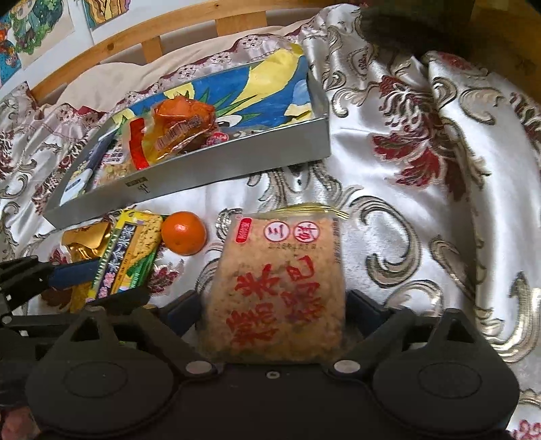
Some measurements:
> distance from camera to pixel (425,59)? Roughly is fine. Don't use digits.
One hundred eighty-eight millimetres.
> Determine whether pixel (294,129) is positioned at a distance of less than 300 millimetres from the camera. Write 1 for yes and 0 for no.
1
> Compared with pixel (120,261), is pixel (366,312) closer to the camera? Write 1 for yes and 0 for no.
1
